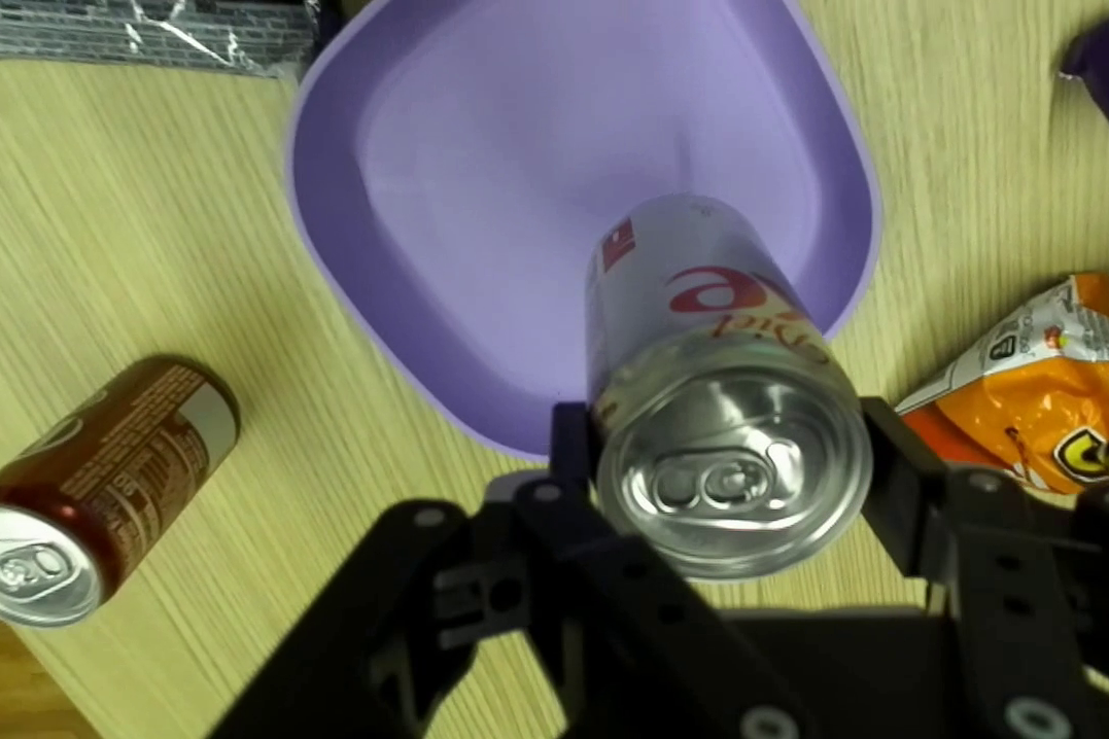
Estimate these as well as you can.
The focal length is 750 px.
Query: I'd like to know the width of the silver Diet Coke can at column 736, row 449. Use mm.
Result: Approximately 52 millimeters.
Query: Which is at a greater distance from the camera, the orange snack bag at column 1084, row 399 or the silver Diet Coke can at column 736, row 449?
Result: The orange snack bag.
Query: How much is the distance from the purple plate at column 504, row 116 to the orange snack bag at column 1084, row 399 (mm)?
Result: Approximately 226 millimeters.
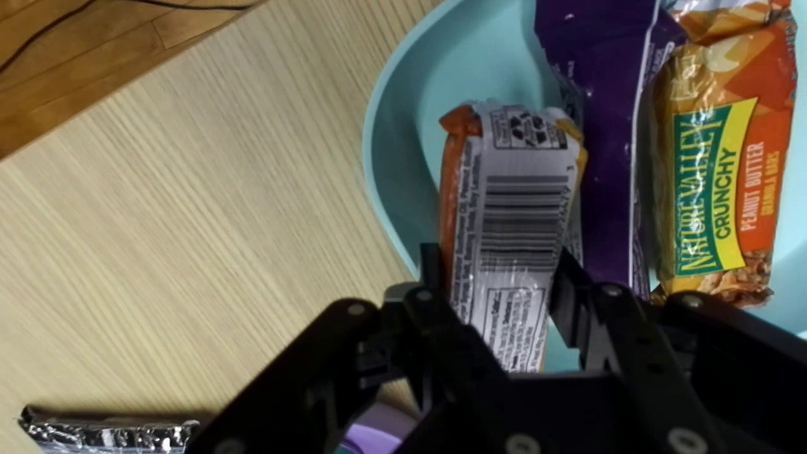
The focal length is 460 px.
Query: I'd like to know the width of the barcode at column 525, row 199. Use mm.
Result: Approximately 24 millimeters.
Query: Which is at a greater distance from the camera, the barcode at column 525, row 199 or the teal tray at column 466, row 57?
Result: The teal tray.
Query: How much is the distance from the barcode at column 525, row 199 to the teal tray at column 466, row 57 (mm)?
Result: Approximately 76 millimeters.
